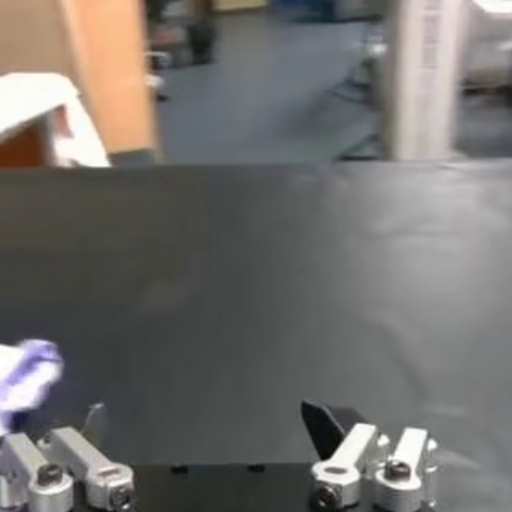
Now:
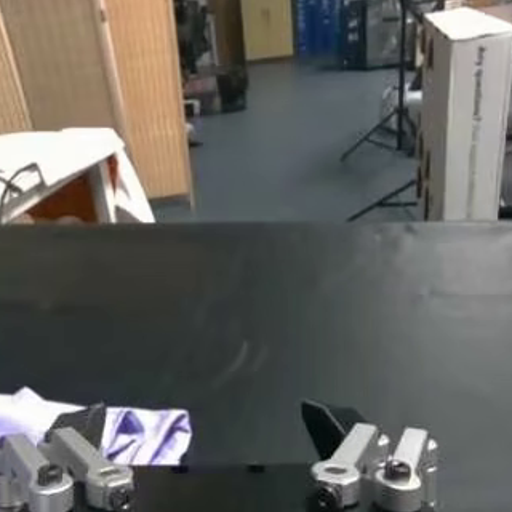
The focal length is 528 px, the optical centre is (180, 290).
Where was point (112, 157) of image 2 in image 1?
[63, 105]
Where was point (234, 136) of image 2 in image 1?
[201, 89]
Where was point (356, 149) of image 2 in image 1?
[322, 103]
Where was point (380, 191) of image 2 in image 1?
[343, 143]
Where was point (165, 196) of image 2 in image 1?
[127, 150]
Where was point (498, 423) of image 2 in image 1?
[396, 352]
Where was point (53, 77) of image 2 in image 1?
[6, 22]
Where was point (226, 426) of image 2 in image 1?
[131, 362]
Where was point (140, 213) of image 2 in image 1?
[93, 163]
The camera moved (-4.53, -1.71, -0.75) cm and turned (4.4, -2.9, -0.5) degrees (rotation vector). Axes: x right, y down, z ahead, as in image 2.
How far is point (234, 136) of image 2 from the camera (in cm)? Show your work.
Same point in image 1: (201, 89)
Lens distortion: small
Without the rotation = (201, 89) rotated by (-4.4, 2.9, 0.5) degrees = (229, 134)
Disparity in x = 229 − 234 = -5 px, too small to triangulate
Depth by eye ≈ 402.2 cm
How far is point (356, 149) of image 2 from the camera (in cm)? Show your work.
Same point in image 1: (322, 103)
Lens distortion: small
Without the rotation = (322, 103) rotated by (-4.4, 2.9, 0.5) degrees = (349, 146)
Disparity in x = 349 − 356 = -7 px, too small to triangulate
Depth by eye ≈ 320.6 cm
